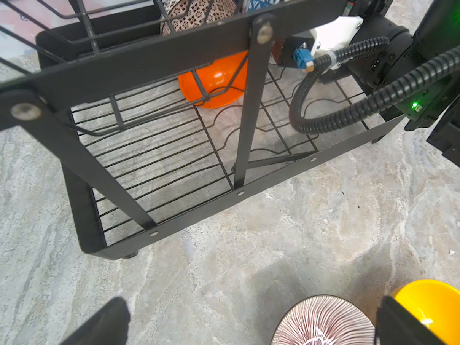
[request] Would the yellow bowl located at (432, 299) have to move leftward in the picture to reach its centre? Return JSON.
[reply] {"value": "yes"}
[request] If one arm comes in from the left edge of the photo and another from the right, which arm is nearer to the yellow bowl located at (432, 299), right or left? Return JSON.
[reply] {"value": "right"}
